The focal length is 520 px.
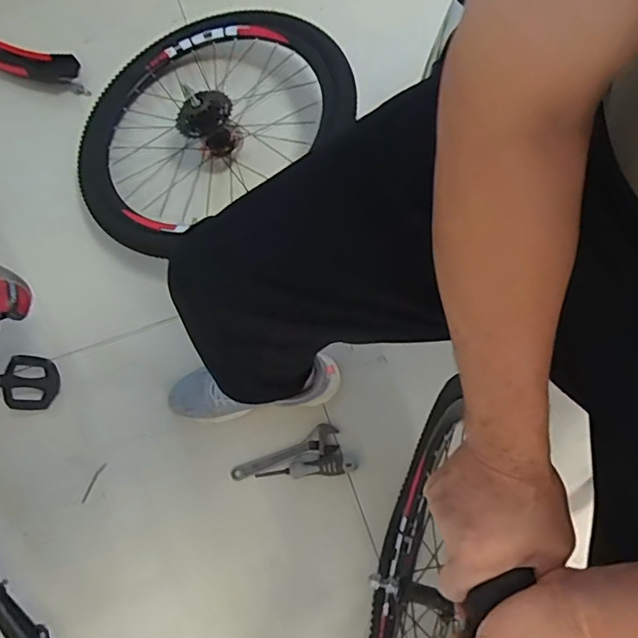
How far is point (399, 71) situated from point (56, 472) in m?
1.21

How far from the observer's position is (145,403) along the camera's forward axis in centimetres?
93.2

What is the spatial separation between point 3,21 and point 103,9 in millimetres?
195

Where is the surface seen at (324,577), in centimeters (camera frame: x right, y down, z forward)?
(0.9, 42.0, 82.2)

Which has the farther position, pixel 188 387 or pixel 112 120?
pixel 112 120

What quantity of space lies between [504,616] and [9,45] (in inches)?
49.30

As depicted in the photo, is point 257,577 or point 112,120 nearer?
point 257,577

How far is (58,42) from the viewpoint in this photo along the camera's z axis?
3.377ft

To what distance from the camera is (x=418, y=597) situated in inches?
22.80

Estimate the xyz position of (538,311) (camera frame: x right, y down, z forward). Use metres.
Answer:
(0.135, -0.004, 0.319)

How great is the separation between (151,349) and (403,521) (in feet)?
1.73

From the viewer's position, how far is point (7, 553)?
793mm

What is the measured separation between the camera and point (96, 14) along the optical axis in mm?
1092

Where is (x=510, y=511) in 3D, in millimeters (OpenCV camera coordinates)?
(136, 137, 363)

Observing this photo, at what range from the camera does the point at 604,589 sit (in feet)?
1.08

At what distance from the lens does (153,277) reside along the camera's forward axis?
2.958ft

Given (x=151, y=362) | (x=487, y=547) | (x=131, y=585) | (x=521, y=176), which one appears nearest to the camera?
(x=521, y=176)

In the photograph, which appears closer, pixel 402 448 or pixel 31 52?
pixel 402 448

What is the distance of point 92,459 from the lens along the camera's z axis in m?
0.89

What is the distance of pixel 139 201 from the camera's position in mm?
919

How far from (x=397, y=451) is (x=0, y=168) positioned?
902 mm

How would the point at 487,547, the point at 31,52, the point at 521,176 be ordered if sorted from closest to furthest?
the point at 521,176
the point at 487,547
the point at 31,52

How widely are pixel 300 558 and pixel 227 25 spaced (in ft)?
3.21
